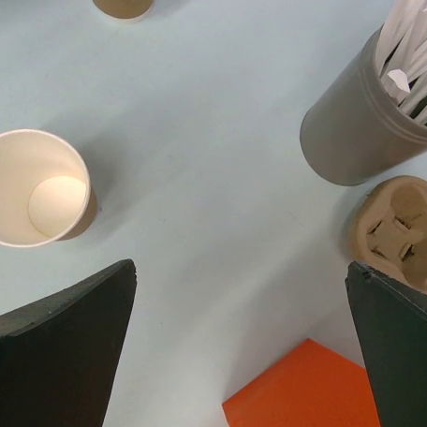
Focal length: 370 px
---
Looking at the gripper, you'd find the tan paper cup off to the left in this shot.
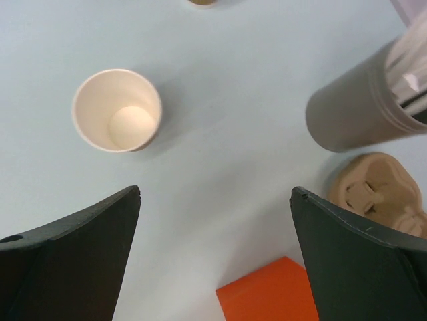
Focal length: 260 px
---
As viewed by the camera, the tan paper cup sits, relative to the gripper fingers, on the left.
